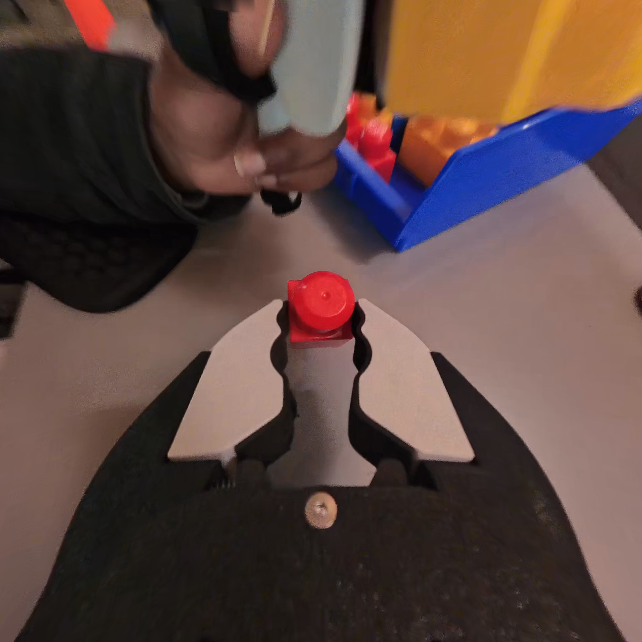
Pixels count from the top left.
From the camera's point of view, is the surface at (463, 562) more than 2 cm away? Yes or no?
Yes
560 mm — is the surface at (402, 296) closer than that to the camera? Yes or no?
Yes
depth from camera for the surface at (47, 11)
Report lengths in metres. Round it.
1.98 m
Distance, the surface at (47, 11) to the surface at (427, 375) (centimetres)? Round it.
361 cm
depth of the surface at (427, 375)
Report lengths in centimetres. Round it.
8 cm
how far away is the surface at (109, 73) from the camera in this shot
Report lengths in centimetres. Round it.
15 cm
